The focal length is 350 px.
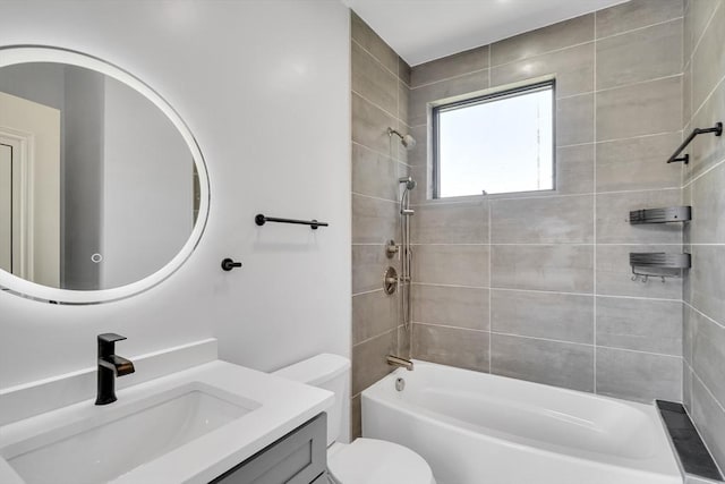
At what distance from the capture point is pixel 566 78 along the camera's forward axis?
2221 millimetres

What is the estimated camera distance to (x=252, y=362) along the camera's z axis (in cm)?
147

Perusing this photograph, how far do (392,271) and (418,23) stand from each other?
1.63m

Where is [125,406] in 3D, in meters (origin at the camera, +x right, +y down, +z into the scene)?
(-0.63, 0.44, 0.94)

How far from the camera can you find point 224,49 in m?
1.38

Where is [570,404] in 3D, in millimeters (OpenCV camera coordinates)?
(1234, 962, 2096)

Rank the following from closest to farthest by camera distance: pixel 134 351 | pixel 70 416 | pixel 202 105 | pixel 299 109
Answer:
pixel 70 416 < pixel 134 351 < pixel 202 105 < pixel 299 109

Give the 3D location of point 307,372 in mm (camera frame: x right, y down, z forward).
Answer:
(-239, 566, 1533)

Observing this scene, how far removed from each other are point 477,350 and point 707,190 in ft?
5.08

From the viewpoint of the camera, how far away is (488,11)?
84.5 inches

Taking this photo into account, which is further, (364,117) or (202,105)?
(364,117)

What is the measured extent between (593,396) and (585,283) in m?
0.65

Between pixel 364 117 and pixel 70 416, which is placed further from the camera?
pixel 364 117

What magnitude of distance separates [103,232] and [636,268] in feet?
8.28

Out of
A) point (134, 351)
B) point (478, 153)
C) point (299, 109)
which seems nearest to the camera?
point (134, 351)

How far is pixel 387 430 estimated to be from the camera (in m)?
1.96

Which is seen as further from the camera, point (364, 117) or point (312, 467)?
point (364, 117)

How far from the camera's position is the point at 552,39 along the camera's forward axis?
7.43 feet

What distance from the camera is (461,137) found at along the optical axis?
2705 millimetres

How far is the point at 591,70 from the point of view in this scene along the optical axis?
7.03 feet

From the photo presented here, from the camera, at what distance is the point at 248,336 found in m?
1.47

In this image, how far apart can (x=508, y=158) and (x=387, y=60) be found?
43.2 inches

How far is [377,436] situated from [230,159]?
1673 mm
